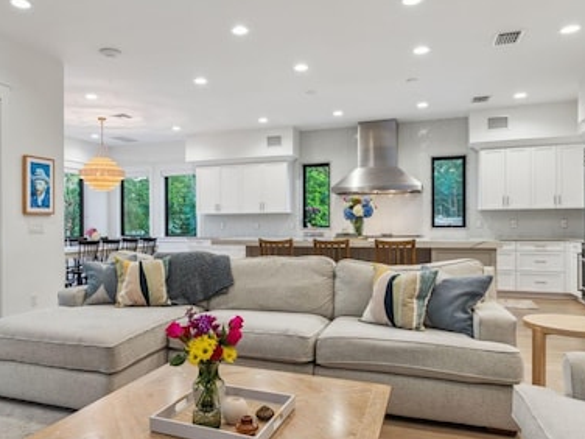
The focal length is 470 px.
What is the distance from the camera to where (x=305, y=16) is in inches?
156

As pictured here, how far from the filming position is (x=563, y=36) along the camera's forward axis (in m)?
4.70

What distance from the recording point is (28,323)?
9.46 feet

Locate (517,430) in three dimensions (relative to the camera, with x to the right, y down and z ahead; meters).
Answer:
(1.16, 1.11, 2.72)

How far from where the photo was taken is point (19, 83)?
4.29m

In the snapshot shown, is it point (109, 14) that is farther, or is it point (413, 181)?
point (413, 181)

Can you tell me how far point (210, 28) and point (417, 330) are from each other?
119 inches

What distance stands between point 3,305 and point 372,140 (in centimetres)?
608

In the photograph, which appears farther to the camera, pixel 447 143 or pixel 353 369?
pixel 447 143

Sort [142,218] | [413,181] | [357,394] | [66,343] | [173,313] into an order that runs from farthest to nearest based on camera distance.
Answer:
[142,218] → [413,181] → [173,313] → [66,343] → [357,394]

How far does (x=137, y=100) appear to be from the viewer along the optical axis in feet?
20.9

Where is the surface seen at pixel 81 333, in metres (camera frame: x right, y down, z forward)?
(-1.27, 0.69, 2.72)

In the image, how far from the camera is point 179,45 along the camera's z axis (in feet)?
14.6

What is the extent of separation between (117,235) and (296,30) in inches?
281

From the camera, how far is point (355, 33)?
4.38 metres

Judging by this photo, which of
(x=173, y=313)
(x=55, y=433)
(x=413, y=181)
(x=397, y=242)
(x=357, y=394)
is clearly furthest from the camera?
(x=413, y=181)

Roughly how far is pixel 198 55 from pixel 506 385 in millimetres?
3918

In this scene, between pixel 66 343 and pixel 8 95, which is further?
pixel 8 95

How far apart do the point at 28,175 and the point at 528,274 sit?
22.4 feet

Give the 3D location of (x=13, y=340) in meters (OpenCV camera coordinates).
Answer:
(-1.75, 0.76, 2.78)

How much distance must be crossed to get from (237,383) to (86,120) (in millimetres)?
6481

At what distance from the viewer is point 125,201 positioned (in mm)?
9883

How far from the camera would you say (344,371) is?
2.89 m
